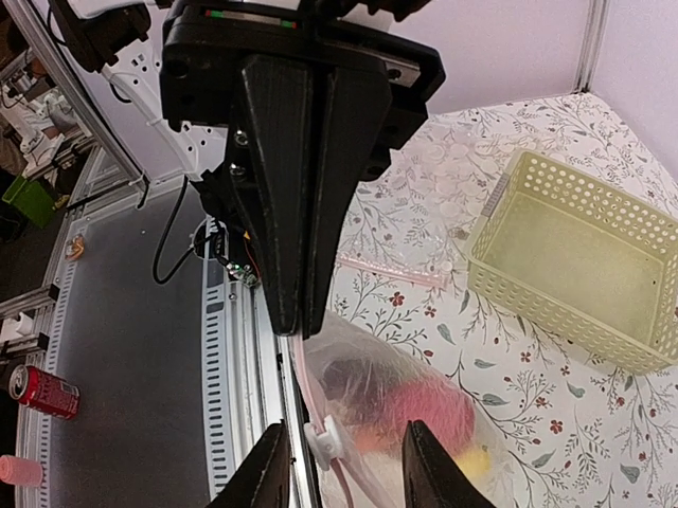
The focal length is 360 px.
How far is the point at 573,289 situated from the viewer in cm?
40.7

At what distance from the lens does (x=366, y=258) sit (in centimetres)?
49.6

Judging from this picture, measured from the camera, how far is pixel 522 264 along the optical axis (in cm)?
44.2

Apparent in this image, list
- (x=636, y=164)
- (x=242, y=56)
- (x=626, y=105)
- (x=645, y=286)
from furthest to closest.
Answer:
(x=626, y=105)
(x=636, y=164)
(x=645, y=286)
(x=242, y=56)

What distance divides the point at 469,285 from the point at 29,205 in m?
3.015

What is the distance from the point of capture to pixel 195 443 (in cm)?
39.3

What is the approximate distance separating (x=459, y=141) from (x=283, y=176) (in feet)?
1.859

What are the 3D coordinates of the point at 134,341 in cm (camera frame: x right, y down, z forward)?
(-32.5, 14.1, 49.5)

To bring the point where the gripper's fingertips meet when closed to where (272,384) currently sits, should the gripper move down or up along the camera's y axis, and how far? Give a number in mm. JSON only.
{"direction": "down", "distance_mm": 112}

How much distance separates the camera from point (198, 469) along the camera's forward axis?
1.226ft

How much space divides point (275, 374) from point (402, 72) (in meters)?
0.392

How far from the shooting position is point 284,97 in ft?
0.301

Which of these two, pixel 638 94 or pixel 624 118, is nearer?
pixel 638 94

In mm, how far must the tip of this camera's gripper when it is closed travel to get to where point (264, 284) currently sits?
53

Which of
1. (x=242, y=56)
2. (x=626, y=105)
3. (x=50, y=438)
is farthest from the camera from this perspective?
(x=626, y=105)

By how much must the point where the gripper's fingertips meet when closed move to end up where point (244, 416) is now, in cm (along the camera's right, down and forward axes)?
(-12.0, 15.1, 31.2)

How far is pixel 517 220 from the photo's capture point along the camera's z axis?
47.8 centimetres

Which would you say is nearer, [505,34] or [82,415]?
[82,415]

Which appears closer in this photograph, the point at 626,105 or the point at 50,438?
the point at 50,438

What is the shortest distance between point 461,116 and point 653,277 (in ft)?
1.456

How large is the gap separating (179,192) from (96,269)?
0.756 feet

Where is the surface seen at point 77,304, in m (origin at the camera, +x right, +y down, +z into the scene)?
(-0.504, 0.100, 0.564)

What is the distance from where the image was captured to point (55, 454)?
15.81 inches

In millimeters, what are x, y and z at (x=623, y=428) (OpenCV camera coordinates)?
(334, 207, 299)

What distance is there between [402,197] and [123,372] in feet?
1.684

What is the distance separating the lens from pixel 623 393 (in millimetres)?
320

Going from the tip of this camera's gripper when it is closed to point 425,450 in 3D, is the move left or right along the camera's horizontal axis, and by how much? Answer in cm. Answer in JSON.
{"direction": "right", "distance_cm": 1.8}
